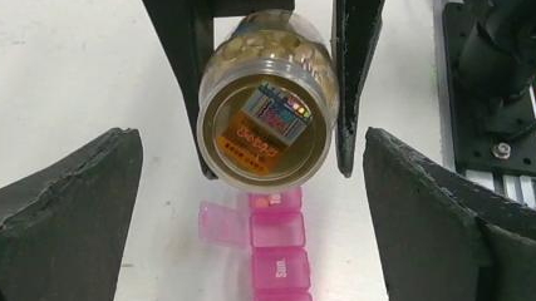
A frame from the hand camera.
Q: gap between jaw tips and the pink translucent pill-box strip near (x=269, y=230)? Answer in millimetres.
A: 216 mm
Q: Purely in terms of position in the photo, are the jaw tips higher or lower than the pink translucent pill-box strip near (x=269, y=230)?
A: higher
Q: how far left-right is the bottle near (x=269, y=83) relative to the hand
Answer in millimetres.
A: right: 6 mm
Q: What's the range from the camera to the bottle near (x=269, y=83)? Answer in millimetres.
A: 141 mm
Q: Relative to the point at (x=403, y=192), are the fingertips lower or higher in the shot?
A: higher
